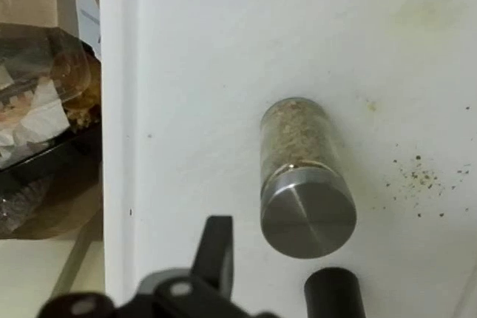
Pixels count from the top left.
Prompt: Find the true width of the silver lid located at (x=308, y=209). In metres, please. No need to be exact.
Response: ~0.04 metres

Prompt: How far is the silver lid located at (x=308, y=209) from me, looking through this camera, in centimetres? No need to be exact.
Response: ~24 centimetres

